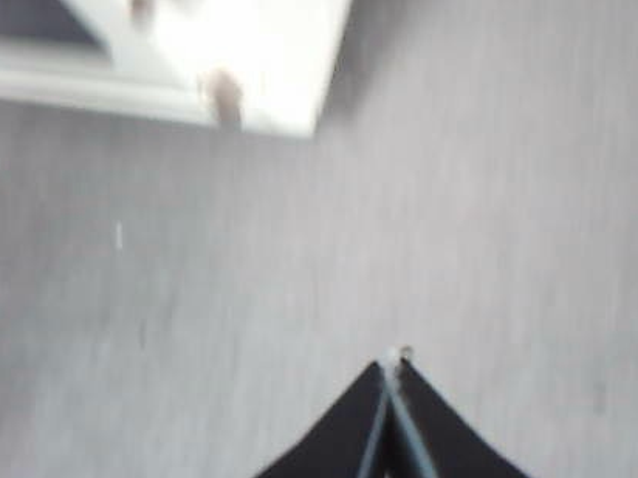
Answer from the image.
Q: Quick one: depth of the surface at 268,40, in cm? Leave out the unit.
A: 31.8
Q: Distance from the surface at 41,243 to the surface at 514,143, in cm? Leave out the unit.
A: 28.8
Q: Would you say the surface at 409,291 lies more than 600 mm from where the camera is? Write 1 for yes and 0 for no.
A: 0
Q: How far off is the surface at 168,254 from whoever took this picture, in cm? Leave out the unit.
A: 41.9
